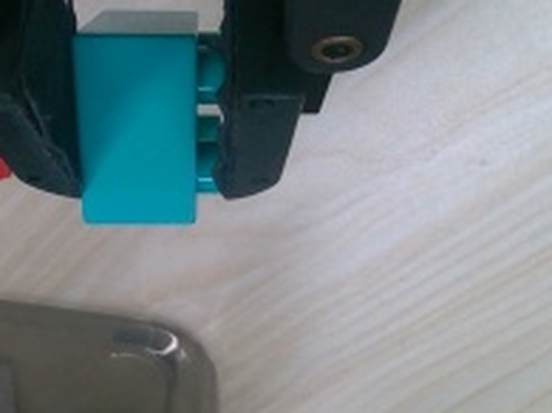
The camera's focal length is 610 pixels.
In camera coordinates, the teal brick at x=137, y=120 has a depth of 9.7 cm.
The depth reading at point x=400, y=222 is 20.1 cm.
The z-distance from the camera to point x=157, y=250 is 20.4 cm.
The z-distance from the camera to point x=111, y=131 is 9.8 cm.
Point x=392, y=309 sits 21.7 cm from the camera.
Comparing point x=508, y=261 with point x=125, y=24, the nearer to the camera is point x=125, y=24.
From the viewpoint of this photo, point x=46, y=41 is 8.0 cm away.
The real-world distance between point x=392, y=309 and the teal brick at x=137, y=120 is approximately 14.4 cm.
